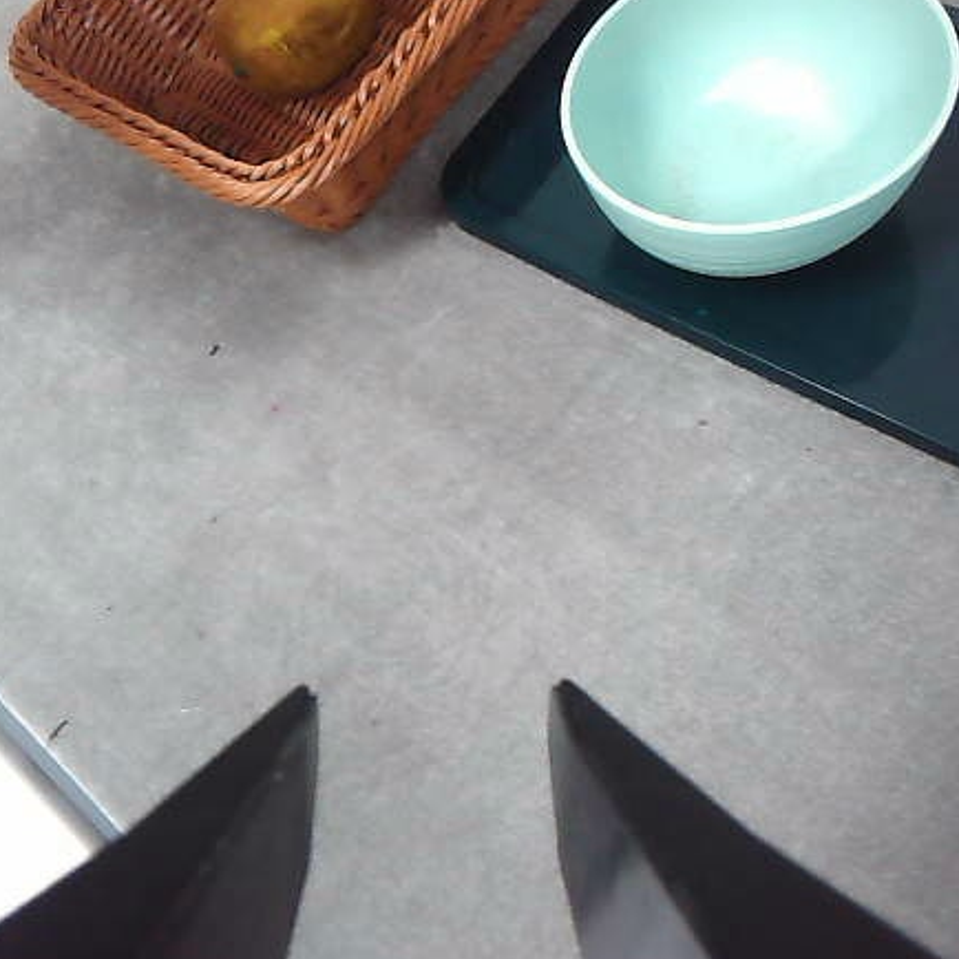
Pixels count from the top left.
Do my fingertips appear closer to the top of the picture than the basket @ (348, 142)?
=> no
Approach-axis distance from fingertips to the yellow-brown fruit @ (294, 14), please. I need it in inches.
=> 13.4 in
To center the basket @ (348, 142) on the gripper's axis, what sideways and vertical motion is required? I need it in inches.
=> 1.1 in left, 2.2 in up
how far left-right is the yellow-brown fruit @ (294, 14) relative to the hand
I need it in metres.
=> 0.054 m left
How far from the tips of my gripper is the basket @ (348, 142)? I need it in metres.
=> 0.275 m
